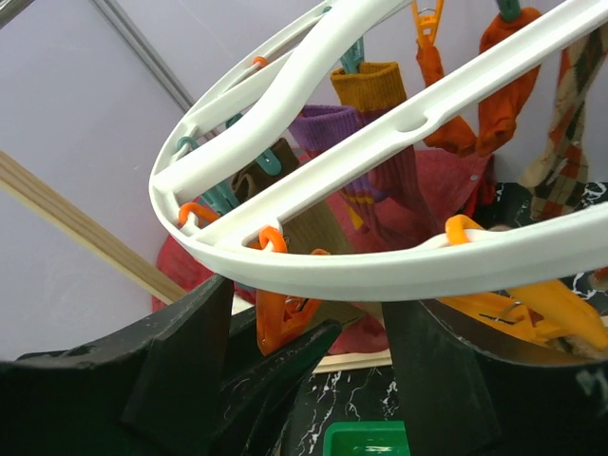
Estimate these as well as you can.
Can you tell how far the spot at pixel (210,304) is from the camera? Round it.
I'd estimate 5 inches.
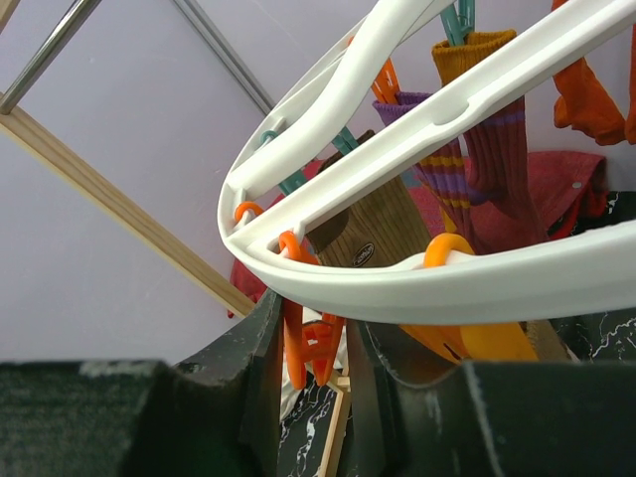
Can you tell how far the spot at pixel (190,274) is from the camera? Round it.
I'd estimate 17 inches.
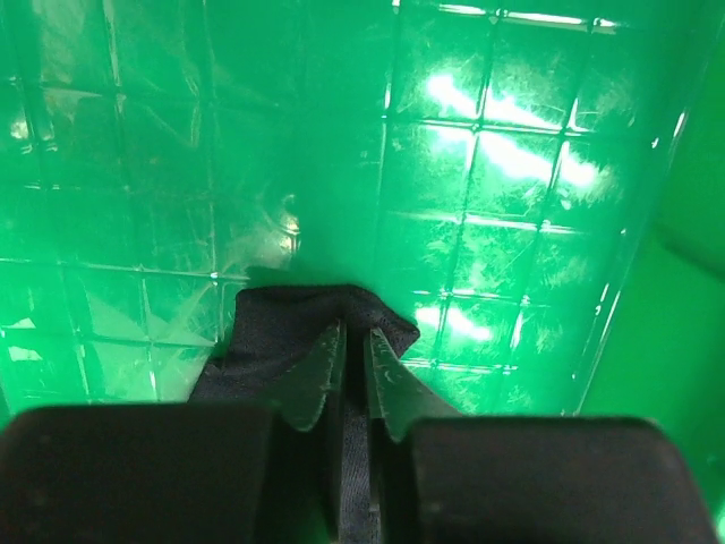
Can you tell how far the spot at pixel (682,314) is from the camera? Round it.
I'd estimate 5 inches.
